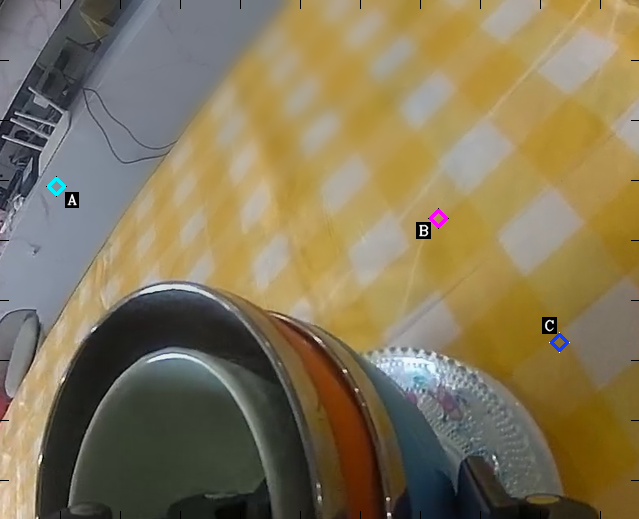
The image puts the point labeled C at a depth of 20.0 cm.
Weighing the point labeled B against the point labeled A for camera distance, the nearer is the point labeled B.
